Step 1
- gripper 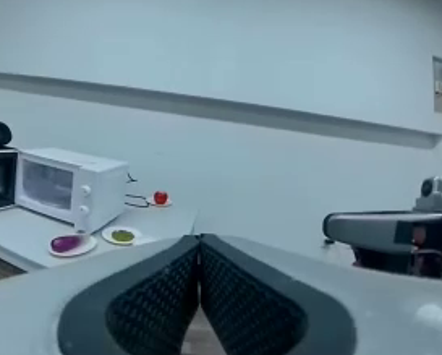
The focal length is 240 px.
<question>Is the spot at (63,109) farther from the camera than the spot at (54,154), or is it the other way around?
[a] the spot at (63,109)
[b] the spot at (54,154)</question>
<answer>[a]</answer>
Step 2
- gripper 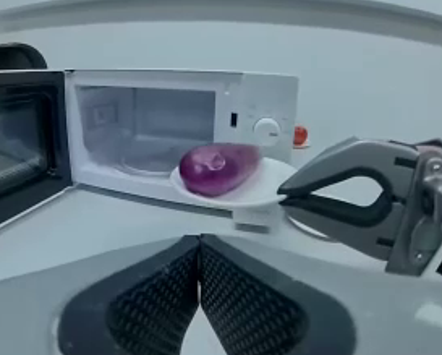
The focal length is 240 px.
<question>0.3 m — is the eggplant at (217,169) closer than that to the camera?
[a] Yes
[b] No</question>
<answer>[a]</answer>
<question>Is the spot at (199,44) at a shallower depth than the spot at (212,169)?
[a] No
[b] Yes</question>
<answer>[a]</answer>
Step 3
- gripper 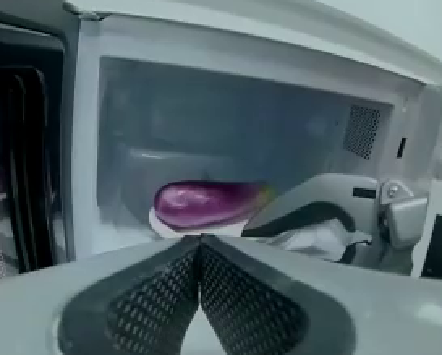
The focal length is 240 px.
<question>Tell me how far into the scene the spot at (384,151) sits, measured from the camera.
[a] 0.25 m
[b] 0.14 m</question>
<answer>[a]</answer>
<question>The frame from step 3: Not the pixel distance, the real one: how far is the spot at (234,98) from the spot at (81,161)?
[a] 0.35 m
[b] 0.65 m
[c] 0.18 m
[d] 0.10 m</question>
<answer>[a]</answer>
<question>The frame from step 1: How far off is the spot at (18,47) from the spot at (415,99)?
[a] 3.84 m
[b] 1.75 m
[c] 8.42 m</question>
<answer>[a]</answer>
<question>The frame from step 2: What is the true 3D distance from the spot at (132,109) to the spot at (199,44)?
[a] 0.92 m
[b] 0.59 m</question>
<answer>[a]</answer>
